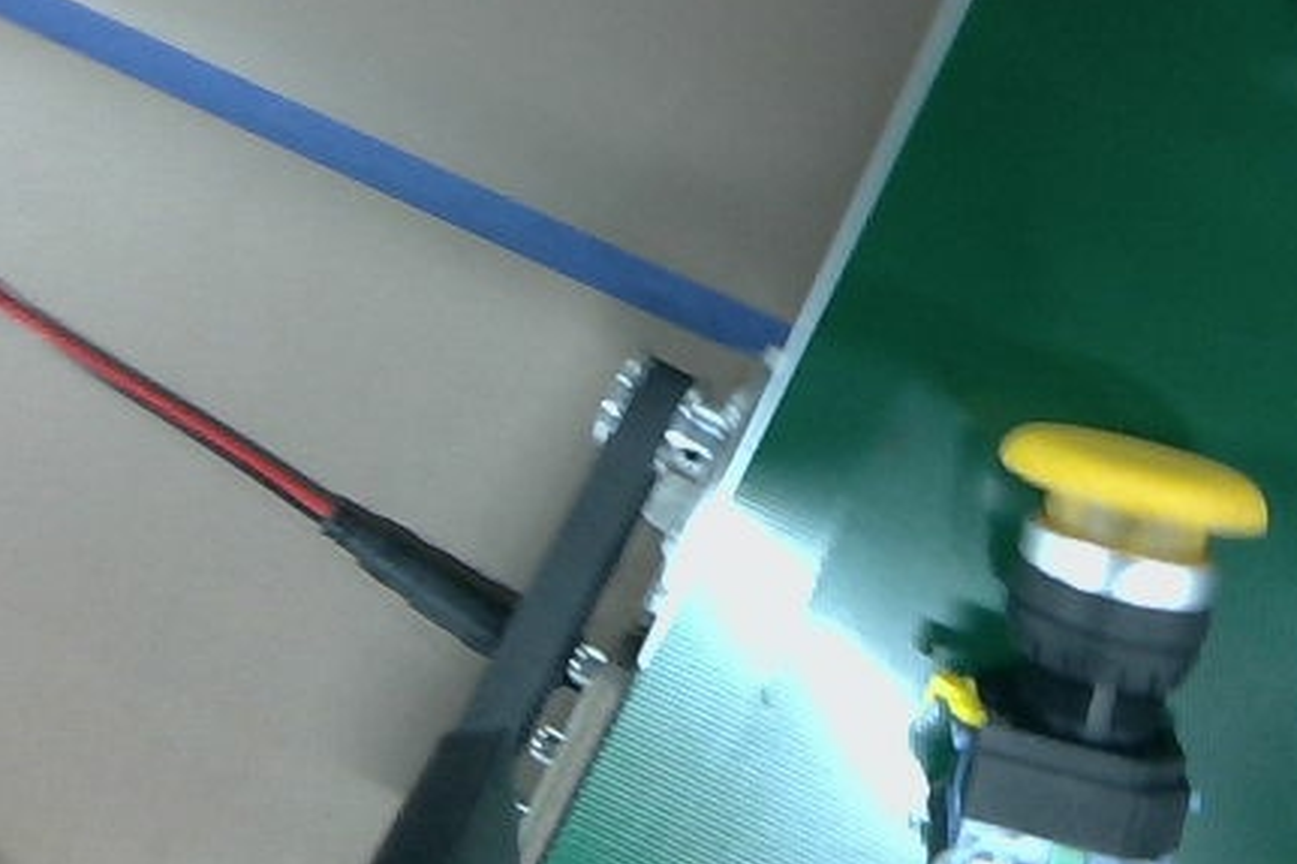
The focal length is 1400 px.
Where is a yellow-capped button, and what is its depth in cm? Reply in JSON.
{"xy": [1145, 498], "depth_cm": 20.6}
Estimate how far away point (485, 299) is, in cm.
30.2
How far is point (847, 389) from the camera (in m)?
0.225
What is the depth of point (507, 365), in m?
0.301
